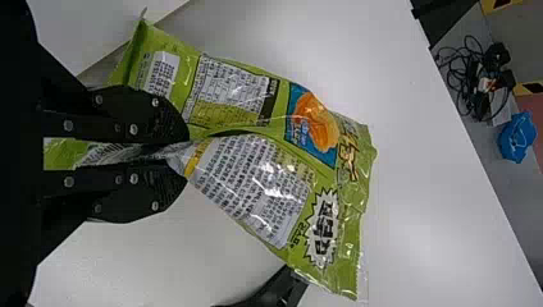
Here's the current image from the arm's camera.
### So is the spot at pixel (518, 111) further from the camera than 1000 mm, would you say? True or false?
True.

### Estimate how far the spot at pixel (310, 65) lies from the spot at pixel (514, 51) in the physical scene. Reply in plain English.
Around 2068 mm.

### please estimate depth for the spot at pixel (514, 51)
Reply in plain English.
Estimated at 1728 mm.

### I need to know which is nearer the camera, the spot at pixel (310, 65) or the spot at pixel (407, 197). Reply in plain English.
The spot at pixel (310, 65) is closer to the camera.

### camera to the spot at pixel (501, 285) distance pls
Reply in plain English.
Estimated at 582 mm.

